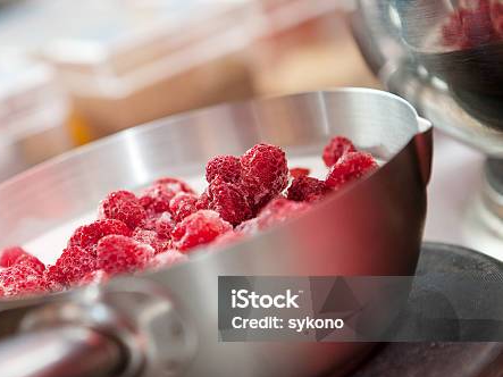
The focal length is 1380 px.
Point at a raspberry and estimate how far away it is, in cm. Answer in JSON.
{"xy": [263, 173], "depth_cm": 47.1}
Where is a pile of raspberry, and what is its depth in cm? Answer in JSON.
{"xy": [175, 221], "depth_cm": 48.9}
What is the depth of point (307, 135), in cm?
52.6
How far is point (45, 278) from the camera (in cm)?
46.3
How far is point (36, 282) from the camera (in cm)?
45.8
